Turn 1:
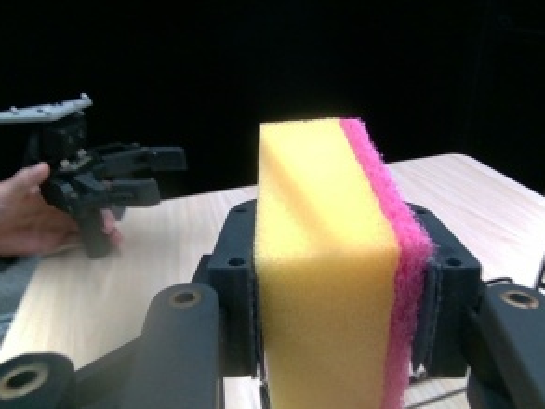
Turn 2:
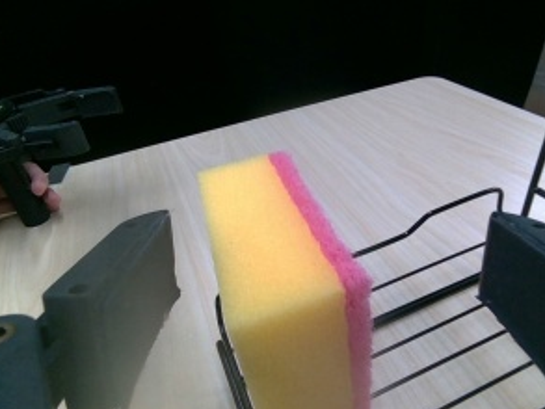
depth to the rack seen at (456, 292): 25 centimeters
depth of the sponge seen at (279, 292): 8 centimeters
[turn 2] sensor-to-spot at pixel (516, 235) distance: 8 centimeters
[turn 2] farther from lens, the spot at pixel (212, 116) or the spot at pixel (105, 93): the spot at pixel (212, 116)
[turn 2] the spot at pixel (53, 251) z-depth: 35 centimeters
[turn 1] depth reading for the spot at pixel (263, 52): 81 centimeters
